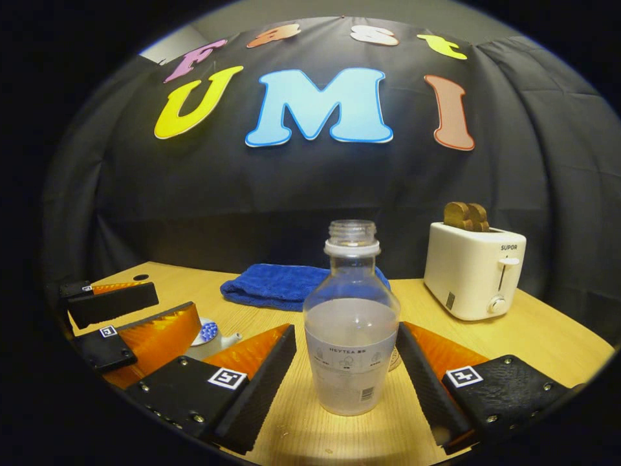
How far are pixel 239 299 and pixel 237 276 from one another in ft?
0.548

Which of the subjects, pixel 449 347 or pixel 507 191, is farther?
pixel 507 191

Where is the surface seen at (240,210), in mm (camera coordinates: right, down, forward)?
(-168, -60, 470)

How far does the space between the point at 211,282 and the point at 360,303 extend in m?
0.466

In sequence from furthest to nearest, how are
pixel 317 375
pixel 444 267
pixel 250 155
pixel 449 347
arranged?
pixel 250 155 > pixel 444 267 > pixel 317 375 > pixel 449 347

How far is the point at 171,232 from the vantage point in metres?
0.516

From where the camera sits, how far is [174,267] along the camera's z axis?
0.550 meters

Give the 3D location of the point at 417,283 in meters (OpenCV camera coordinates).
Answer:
(0.253, 0.138, 0.430)

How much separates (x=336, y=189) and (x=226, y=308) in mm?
356

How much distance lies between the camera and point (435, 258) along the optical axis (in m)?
0.352

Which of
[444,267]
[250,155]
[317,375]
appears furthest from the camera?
[250,155]

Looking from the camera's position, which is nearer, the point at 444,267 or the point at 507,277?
the point at 507,277

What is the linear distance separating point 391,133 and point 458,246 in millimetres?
333

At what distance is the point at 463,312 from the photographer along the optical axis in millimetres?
229

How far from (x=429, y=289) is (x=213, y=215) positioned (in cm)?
54.3

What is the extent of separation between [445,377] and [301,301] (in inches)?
11.94

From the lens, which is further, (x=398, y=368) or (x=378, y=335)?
(x=398, y=368)

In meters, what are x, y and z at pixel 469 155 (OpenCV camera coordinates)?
(0.422, -0.251, 0.397)

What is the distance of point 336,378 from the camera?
93mm

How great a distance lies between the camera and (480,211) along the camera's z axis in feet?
0.858

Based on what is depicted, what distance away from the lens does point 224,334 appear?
0.254m

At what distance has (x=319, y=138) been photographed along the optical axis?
424 mm

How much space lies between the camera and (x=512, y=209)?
37.6 cm
